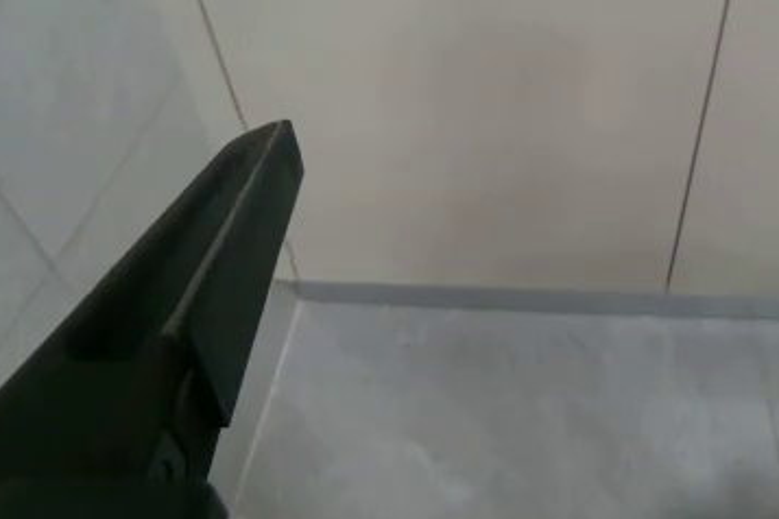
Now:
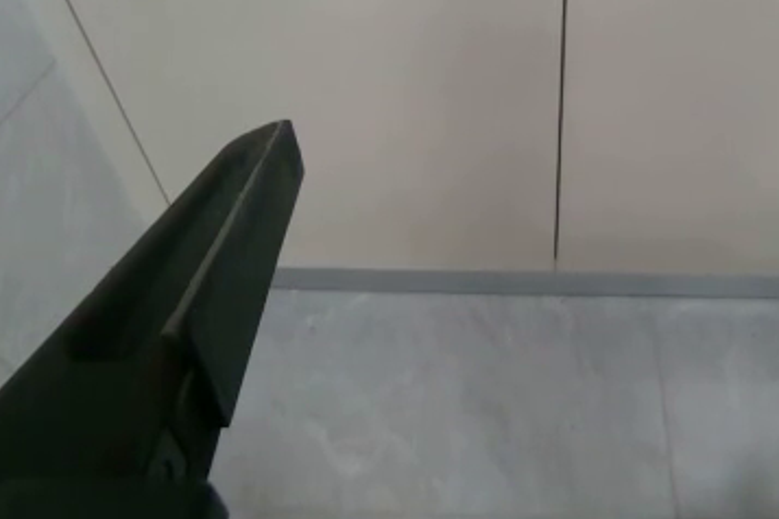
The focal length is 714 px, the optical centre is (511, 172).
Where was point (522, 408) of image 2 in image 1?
[629, 433]
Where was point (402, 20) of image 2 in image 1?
[553, 35]
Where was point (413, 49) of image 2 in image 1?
[559, 64]
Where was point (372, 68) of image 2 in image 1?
[513, 84]
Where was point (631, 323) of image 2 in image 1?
[733, 345]
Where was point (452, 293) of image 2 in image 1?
[547, 311]
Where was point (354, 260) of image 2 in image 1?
[460, 278]
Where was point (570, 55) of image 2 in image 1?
[722, 73]
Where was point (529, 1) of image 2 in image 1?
[689, 17]
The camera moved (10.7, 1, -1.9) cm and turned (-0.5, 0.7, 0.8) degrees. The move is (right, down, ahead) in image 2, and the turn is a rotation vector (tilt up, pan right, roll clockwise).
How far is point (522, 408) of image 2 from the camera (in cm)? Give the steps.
In image 1: (629, 433)
Lens distortion: small
Without the rotation = (629, 433) rotated by (0.5, -0.7, -0.8) degrees = (623, 424)
Shift in x = 623 - 522 = 101 px
Pixels from centre = 623 - 511 = 112 px
Depth = (focal length * move right - pixels from centre * move ahead) / shift = (714 * 10.7 - 112 * (-1.9)) / 101 = (7639.8 - (-212.8)) / 101 = 7852.6 / 101 = 77.7 cm
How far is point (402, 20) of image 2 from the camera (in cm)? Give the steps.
In image 1: (553, 35)
Lens distortion: small
Without the rotation = (553, 35) rotated by (0.5, -0.7, -0.8) degrees = (542, 28)
Shift in x = 542 - 402 = 140 px
Pixels from centre = 542 - 511 = 31 px
Depth = (focal length * move right - pixels from centre * move ahead) / shift = (714 * 10.7 - 31 * (-1.9)) / 140 = (7639.8 - (-58.9)) / 140 = 7698.7 / 140 = 55.0 cm
